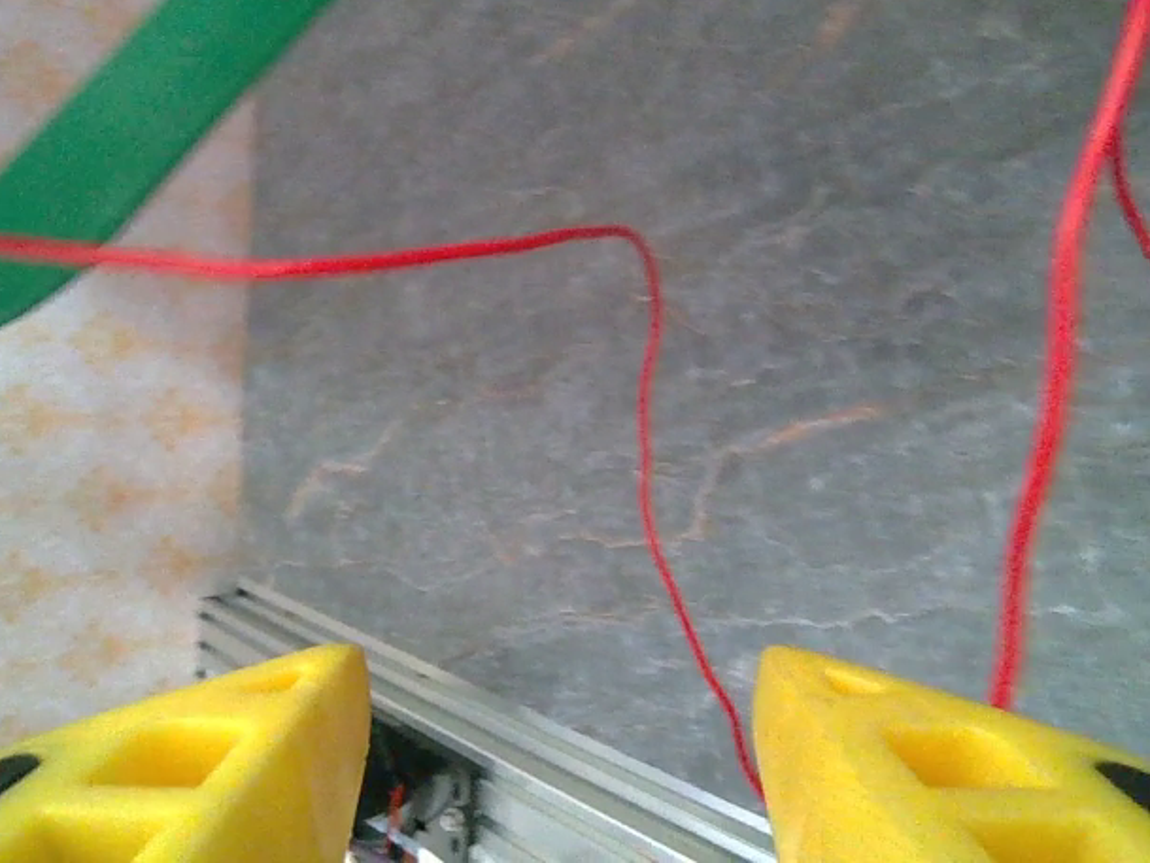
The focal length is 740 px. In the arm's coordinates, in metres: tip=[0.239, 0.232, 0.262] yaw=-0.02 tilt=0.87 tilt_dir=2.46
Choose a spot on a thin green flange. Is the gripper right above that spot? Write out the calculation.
Thin green flange: pixel (233, 17)
Going straight down, the gripper lands at: (1015, 517)
Error right in the image ≈ -0.076 m
Error up in the image ≈ 0.111 m
Image right, in the arm's axes = (cos(yaw), sin(yaw)) = (cos(-0.02), sin(-0.02)) = (1.000, -0.020)
Image up, in the arm's axes = (-sin(yaw), cos(yaw)) = (0.020, 1.000)
Move = error right · image right + error up · image up = -0.076 · (1.000, -0.020) + 0.111 · (0.020, 1.000) = (-0.074, 0.113) m
Target = tip + move = (0.239, 0.232) + (-0.074, 0.113) = (0.165, 0.345) m
Distance to move = √((-0.074)² + 0.113²) = 0.135 m
Lined up (within 0.02 m)? 0.135 ≥ 0.02, so no
